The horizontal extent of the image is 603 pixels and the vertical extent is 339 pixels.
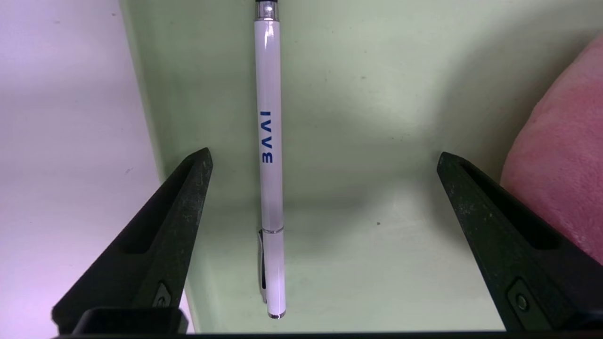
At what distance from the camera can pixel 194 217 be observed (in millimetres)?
102

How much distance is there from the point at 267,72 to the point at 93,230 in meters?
0.109

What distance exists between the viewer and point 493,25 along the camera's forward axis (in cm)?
11.7

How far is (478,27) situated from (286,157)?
0.301 ft

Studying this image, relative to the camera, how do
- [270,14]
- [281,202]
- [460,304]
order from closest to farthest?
[270,14] → [281,202] → [460,304]

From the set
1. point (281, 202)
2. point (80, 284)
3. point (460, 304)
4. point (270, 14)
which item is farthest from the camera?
point (460, 304)

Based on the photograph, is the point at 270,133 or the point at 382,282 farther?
the point at 382,282

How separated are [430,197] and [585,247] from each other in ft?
0.195

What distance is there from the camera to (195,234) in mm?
104

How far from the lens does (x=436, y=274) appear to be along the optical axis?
0.494 feet

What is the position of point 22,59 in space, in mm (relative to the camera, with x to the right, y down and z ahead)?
(-109, -44, 118)

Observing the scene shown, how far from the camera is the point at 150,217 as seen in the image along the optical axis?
0.084 meters

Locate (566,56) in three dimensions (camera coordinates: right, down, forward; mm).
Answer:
(107, -46, 121)

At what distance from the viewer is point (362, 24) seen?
0.116m

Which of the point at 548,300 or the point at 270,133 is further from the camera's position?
the point at 270,133

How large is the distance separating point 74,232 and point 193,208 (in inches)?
3.20

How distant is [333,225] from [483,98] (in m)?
0.084

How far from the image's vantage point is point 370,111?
4.95 inches

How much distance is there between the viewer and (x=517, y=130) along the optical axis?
0.130 metres

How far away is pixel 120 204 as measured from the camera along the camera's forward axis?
137 mm

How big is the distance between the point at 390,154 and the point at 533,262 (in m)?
0.070

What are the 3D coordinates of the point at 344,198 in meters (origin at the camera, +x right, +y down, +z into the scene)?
(0.020, 0.012, 0.137)
